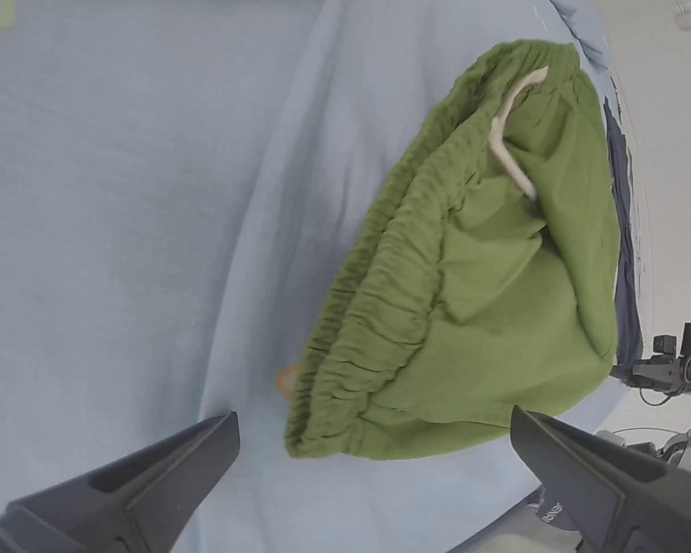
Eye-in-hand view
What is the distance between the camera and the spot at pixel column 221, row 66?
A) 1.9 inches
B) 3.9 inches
B) 3.9 inches

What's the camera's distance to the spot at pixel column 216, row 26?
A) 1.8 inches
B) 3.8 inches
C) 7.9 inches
B) 3.8 inches

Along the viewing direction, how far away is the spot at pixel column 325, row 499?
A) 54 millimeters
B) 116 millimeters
B) 116 millimeters

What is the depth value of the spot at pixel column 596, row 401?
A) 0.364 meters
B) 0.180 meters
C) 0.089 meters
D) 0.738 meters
A) 0.364 meters

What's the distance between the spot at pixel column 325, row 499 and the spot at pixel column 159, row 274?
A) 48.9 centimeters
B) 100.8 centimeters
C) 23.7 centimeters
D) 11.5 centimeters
D) 11.5 centimeters

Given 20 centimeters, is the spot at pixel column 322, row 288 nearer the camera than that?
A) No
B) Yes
B) Yes

